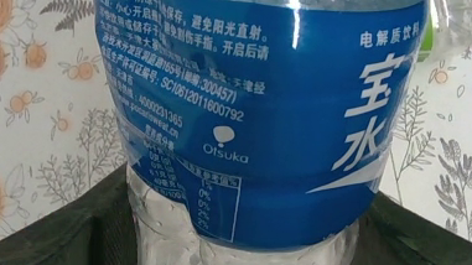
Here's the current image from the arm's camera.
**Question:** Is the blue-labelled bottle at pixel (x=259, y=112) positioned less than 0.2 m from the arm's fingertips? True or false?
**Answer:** true

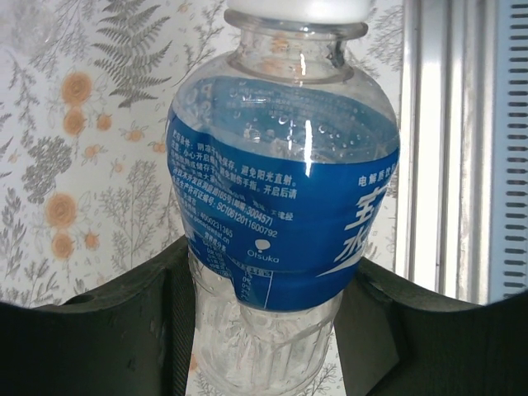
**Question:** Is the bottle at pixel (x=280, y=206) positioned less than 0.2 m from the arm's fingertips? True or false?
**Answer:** true

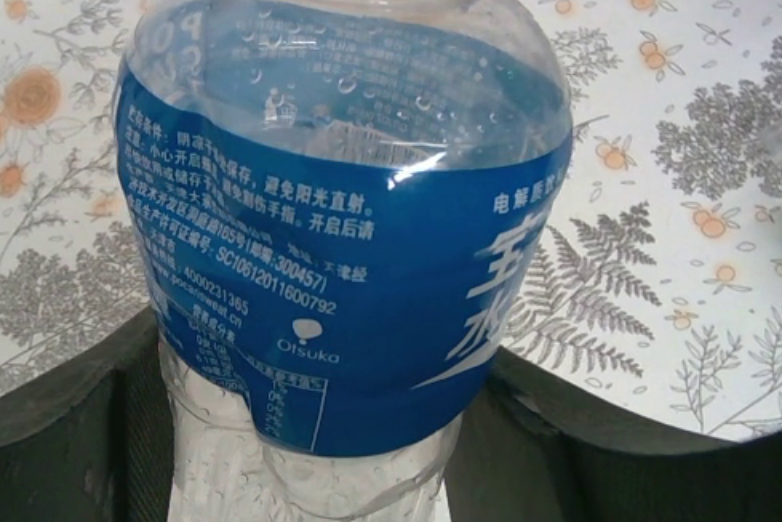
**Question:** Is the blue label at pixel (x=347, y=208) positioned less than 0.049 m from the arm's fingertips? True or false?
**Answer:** false

